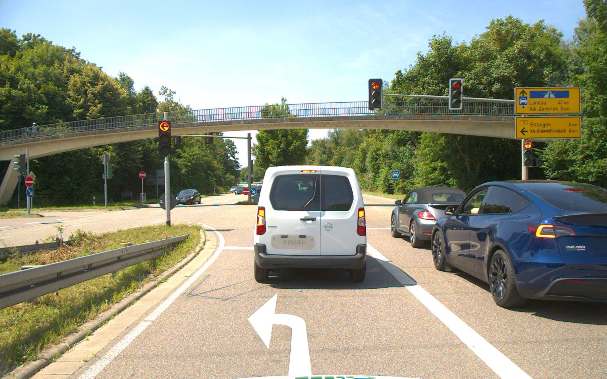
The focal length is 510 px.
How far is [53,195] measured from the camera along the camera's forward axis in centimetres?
5108

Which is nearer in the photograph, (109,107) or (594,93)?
(594,93)

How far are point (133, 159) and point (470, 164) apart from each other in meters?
39.4

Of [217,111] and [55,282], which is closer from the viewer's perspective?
[55,282]

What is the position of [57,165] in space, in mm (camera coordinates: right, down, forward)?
(-24417, -2274, 50974)

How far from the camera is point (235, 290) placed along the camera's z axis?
24.4 ft

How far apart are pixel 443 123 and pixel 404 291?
100ft

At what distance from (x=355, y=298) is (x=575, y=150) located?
28435 millimetres

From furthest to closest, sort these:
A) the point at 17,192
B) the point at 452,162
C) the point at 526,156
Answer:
the point at 17,192
the point at 526,156
the point at 452,162

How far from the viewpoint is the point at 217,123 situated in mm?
40044

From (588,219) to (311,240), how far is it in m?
3.68

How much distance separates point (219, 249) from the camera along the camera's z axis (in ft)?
39.8

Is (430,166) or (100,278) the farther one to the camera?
(430,166)

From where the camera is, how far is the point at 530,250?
600cm

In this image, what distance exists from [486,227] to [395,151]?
52820mm

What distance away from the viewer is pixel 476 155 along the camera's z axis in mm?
41930

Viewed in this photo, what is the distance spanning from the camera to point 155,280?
26.1 feet

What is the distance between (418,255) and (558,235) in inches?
221

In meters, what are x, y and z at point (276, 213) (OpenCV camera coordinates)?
(-0.40, 0.34, 7.69)

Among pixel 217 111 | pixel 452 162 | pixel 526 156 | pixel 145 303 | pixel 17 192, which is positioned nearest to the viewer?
pixel 145 303

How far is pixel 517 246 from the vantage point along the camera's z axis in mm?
6181

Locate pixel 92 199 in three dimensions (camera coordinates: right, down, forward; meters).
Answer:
(-22.77, 1.00, 55.32)

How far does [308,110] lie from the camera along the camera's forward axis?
41.1 m
